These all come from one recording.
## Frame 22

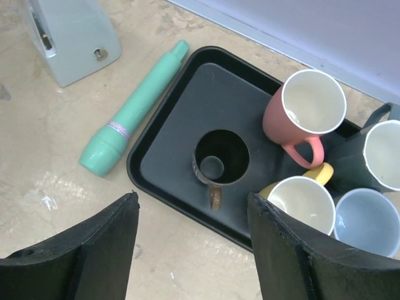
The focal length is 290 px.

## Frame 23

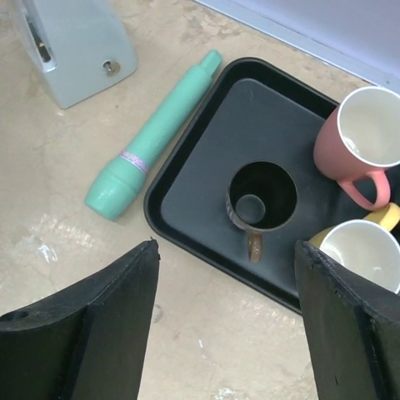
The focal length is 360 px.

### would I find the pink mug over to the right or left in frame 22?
right

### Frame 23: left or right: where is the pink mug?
right

